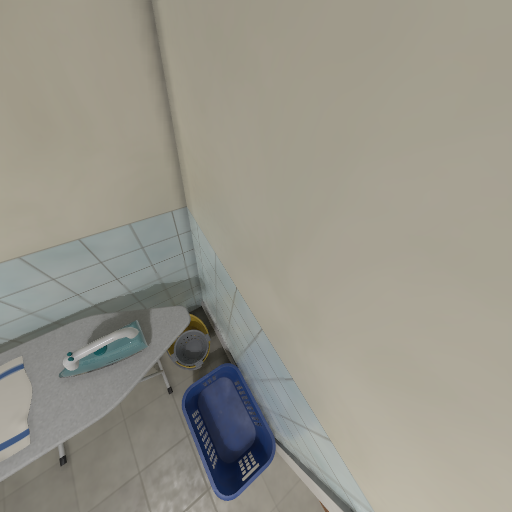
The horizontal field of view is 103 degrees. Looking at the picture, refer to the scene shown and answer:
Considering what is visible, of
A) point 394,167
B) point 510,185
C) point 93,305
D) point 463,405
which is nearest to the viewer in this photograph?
point 510,185

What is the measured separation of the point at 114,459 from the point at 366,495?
1.528 meters

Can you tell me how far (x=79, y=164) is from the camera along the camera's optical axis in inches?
19.69

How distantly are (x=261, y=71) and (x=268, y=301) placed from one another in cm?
39.5

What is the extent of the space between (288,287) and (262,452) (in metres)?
1.423

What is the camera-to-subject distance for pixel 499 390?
15.1cm

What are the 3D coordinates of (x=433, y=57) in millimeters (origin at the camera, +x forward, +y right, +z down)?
(114, 100, -111)

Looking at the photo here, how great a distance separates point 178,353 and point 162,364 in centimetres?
29.5

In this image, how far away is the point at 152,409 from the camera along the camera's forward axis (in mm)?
1378

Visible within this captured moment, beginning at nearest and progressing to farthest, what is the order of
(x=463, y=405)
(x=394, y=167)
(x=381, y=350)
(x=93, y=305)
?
(x=394, y=167), (x=463, y=405), (x=381, y=350), (x=93, y=305)

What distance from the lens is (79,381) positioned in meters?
0.717

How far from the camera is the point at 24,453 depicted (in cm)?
60.9

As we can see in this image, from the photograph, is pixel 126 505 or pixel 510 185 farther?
pixel 126 505

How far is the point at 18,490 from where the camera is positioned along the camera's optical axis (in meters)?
1.113

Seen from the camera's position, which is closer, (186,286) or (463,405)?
(463,405)

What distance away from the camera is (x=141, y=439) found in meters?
1.294

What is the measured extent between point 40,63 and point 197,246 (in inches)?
26.29

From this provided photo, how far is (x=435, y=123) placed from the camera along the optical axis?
12.4 centimetres

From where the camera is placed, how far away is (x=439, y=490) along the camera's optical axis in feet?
0.805

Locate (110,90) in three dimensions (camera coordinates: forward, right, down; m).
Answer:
(0.429, -0.307, -0.349)

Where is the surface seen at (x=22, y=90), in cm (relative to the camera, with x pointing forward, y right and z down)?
(36.7, -42.2, -29.9)

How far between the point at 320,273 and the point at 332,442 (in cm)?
47.9

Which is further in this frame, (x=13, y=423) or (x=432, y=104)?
(x=13, y=423)
